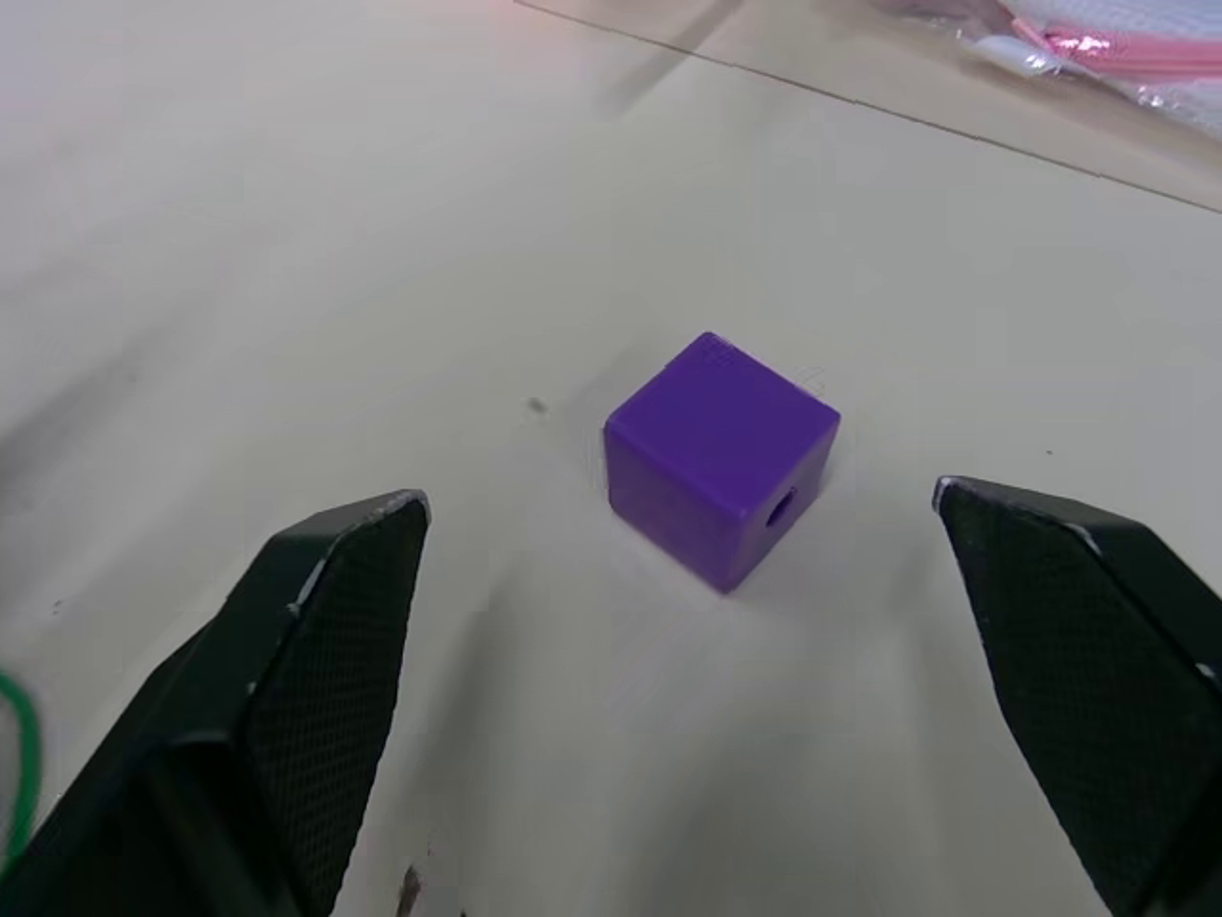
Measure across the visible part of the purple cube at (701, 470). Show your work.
Actual size ≈ 3.8 cm
Edges: (649, 540), (776, 373)
Size in pixels = sqrt((776 - 649)^2 + (540 - 373)^2) = 210 px
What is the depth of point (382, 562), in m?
0.084
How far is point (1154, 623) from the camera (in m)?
0.062
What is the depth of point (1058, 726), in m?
0.076
